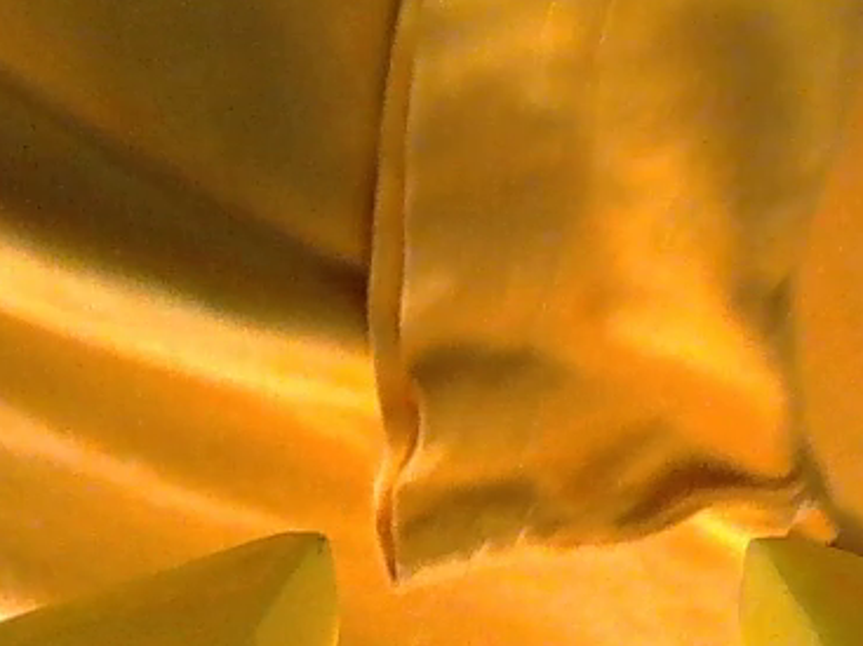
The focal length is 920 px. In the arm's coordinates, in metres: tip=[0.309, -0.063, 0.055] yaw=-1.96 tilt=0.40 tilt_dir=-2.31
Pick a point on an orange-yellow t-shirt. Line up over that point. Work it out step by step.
Orange-yellow t-shirt: at (78, 36)
Where the gripper would land: (438, 365)
Error right in the picture ~ -0.031 m
Error up in the picture ~ 0.048 m
Picture right, in the arm's axes = (cos(yaw), sin(yaw)) = (cos(-1.96), sin(-1.96)) = (-0.379, -0.925)
Picture up, in the arm's axes = (-sin(yaw), cos(yaw)) = (0.925, -0.379)
Move = error right * picture right + error up * picture up = -0.031 * (-0.379, -0.925) + 0.048 * (0.925, -0.379) = (0.056, 0.010) m
Goal = tip + move = (0.309, -0.063) + (0.056, 0.010) = (0.365, -0.053) m
Length of the move = sqrt(0.056**2 + 0.010**2) = 0.057 m
Lined up already (within 0.02 m)? 0.057 >= 0.02, so no
